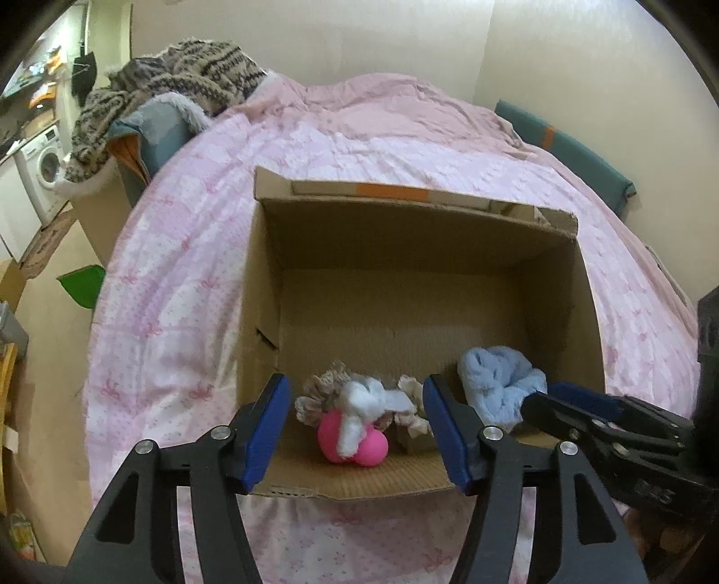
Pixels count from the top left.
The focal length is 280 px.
(1) is the white cloth at (363,400) closer than 10 centimetres to the camera
Solution: no
(2) Is the pink soft ball at (371,449) nearer to the camera than the floral scrunchie at (414,424), or the other way round?
Solution: pink soft ball
(3) Is the open cardboard box at (583,288) nearer to the camera than the teal cushion at (565,148), or the other way round?
Solution: open cardboard box
(4) Looking at this photo, what's the depth of the pink quilt at (179,288), in cm? Just the number.
Solution: 28
(5) Estimate depth: the spot at (256,375). Give it in cm. Just the number.
Solution: 16
(6) Tell me how much more distant the spot at (282,98) is than the spot at (387,528). Give it in cm. Just the number.
Solution: 63
(7) what's the real distance the pink soft ball at (371,449) to the teal cushion at (565,148)
Give it in cm. Just the number.
Solution: 136
(8) In this picture, how far from the camera is the spot at (155,324), in cm? Just the number.
Solution: 25
